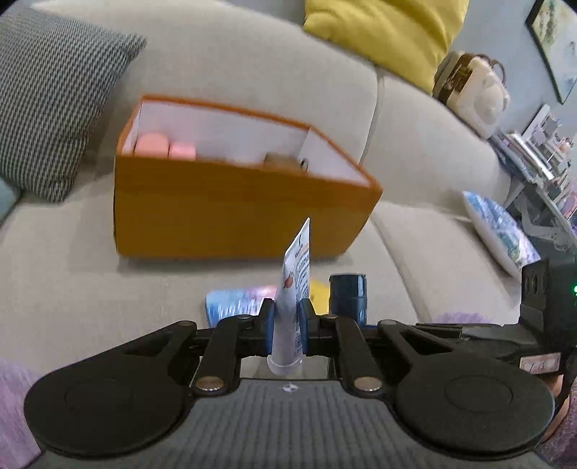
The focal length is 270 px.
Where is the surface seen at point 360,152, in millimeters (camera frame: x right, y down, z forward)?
(146, -180, 512)

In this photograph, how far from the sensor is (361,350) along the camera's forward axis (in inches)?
2.97

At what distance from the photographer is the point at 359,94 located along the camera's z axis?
17.72 inches

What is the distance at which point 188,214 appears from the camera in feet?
0.722

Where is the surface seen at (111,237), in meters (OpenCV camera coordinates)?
(-0.198, -0.005, 0.256)

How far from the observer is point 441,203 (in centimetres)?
66.3

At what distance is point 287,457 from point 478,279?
0.627m

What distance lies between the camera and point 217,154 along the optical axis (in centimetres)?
40.1

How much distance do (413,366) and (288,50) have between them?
469 millimetres

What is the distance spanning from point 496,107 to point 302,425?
2.935ft

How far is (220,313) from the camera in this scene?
0.247 meters

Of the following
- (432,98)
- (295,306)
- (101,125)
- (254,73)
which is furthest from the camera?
(432,98)

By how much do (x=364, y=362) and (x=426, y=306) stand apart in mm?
382

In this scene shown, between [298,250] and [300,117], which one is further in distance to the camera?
[300,117]

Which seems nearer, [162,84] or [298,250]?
[298,250]

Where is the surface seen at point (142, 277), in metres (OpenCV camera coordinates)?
(-0.149, 0.037, 0.246)

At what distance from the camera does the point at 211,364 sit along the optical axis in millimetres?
68

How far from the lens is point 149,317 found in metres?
0.224

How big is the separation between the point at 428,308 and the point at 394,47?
0.511m

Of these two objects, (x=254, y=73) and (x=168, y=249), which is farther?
(x=254, y=73)

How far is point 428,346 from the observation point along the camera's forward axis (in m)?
0.077

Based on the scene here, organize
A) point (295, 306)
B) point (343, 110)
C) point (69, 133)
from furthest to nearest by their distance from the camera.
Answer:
1. point (343, 110)
2. point (69, 133)
3. point (295, 306)

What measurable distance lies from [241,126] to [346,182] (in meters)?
0.210
